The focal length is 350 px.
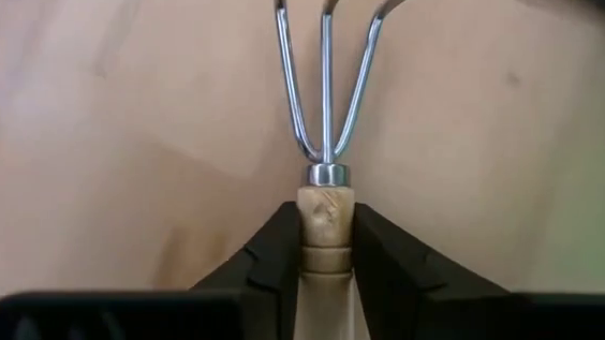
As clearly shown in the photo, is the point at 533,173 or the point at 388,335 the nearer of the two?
the point at 388,335

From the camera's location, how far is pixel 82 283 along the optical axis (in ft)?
0.376

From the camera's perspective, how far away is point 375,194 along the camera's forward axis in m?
0.115

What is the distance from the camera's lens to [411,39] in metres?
0.119

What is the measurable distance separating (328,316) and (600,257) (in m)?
0.088

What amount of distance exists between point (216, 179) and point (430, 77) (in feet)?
0.264

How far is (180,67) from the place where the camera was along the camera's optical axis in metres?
0.120

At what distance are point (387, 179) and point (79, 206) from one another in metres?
0.105

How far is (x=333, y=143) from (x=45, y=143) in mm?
100

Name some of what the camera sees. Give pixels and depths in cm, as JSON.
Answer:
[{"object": "fork", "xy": [326, 130], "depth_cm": 11.0}]

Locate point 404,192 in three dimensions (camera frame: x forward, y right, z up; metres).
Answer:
(0.114, 0.033, -0.007)

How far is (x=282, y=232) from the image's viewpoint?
8.3 centimetres

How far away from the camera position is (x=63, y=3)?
0.406ft

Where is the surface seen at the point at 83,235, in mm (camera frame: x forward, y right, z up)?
(116, -74, -22)

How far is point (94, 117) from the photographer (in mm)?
120

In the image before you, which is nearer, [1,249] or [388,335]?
[388,335]

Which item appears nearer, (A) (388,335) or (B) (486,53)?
(A) (388,335)

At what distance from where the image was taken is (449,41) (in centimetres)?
11.9
